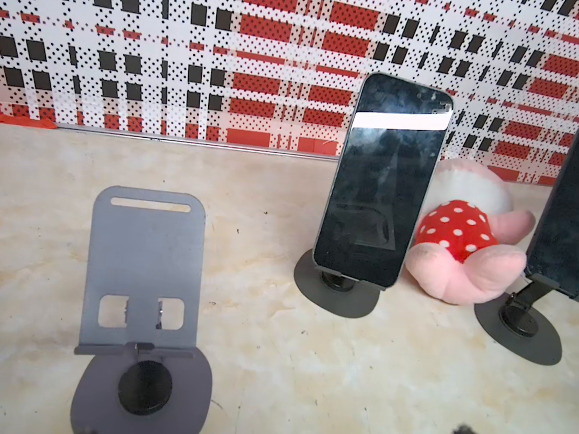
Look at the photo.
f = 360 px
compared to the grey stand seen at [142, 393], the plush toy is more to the right in this shot.
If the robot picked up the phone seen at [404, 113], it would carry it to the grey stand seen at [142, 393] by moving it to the left in the frame.
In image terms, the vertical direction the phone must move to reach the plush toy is down.
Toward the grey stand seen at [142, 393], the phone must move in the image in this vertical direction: down.
